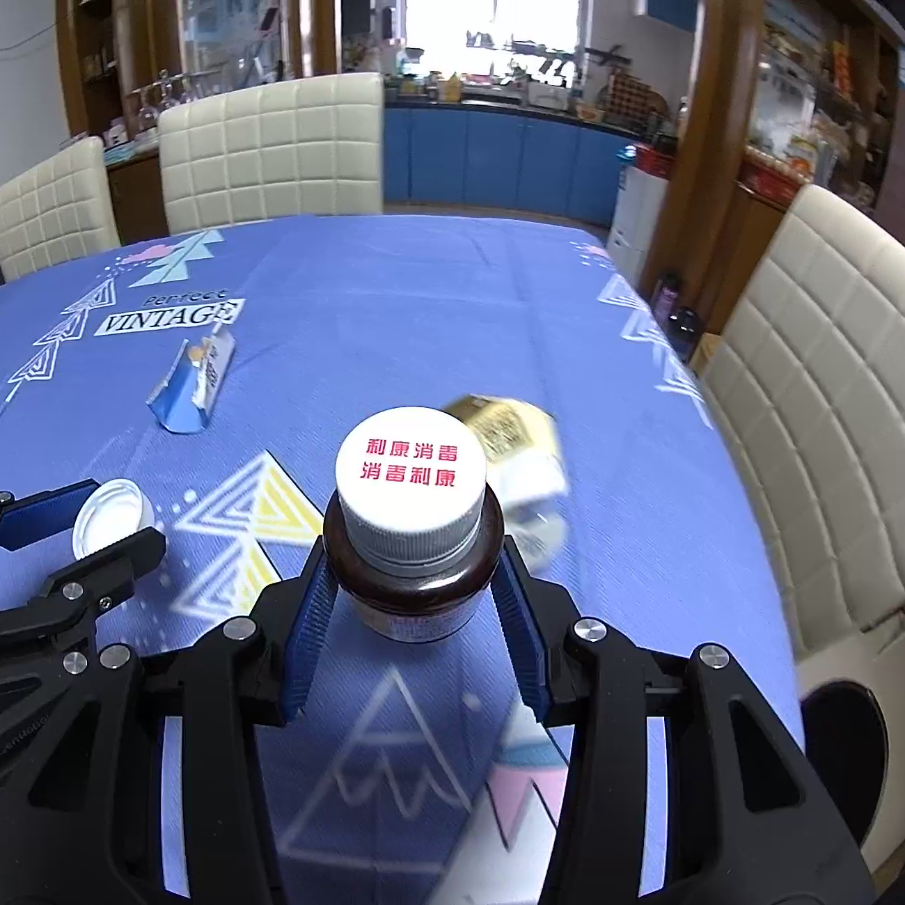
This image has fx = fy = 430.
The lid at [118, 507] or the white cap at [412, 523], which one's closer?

The white cap.

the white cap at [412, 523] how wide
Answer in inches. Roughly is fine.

1 inch.

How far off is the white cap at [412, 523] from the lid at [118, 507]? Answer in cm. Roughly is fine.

14 centimetres.

